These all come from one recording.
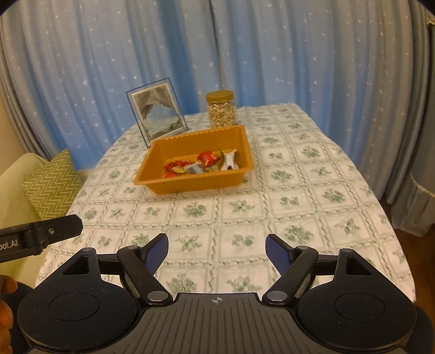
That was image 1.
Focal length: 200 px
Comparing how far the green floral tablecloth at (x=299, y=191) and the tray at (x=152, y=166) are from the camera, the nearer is the green floral tablecloth.
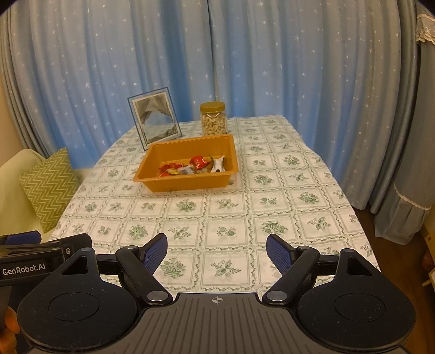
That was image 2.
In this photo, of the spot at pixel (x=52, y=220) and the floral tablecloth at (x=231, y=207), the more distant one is the spot at pixel (x=52, y=220).
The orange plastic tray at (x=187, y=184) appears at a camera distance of 522 mm.
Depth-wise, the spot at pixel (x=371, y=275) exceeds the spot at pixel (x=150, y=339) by 20 mm.
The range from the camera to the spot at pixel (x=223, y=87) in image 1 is 859 mm.
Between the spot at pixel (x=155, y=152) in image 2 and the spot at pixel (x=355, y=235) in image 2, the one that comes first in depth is the spot at pixel (x=355, y=235) in image 2.
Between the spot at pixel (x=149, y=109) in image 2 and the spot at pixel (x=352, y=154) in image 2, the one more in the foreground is the spot at pixel (x=149, y=109) in image 2.
